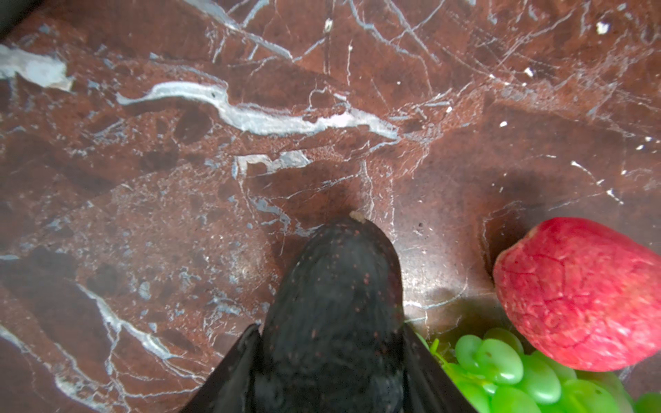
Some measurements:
Input: Estimate how far from the lens the gripped avocado near <336, 286> is. Round it. Answer in a sentence.
Output: Looking through the camera, the gripped avocado near <336, 286> is about 8 cm away.
Input: Depth estimate for the spot at <106, 170>, please. Round it. Answer in a sentence.
Output: The spot at <106, 170> sits 11 cm from the camera.
Input: Is it the spot at <255, 294> or the spot at <581, 306> that's closer to the camera? Answer in a sentence.
Output: Between the spot at <255, 294> and the spot at <581, 306>, the one more in the foreground is the spot at <581, 306>.
Input: How far is the spot at <343, 268> to the spot at <106, 303>? Round it. Answer in a sentence.
Output: The 3D distance between the spot at <343, 268> and the spot at <106, 303> comes to 12 cm.
Input: For this image, is the camera closer to the spot at <343, 268> or not, when compared with the spot at <188, 353>? (yes/no)
Output: Yes
Input: Give the depth of the spot at <308, 70> relative to the camera. Round it. Answer in a sentence.
Output: The spot at <308, 70> is at a depth of 11 cm.
Input: Judging from the image, how far is the spot at <106, 170> from the gripped avocado near <336, 286>? Round it. Answer in a sentence.
Output: Taking depth into account, the spot at <106, 170> and the gripped avocado near <336, 286> are 12 cm apart.
